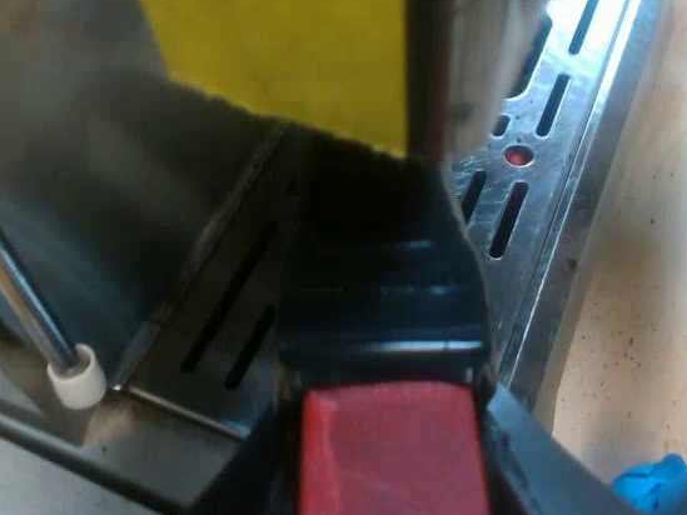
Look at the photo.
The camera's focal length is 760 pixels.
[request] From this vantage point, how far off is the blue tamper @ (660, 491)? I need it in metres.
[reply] 0.244 m.
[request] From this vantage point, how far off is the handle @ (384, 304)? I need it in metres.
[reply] 0.096 m.
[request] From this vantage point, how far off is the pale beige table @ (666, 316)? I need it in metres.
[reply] 0.314 m.
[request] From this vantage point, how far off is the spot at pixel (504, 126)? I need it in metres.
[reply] 0.301 m.
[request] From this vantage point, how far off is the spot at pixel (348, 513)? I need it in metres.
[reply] 0.087 m.
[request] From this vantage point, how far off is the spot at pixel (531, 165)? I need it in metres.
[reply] 0.289 m.
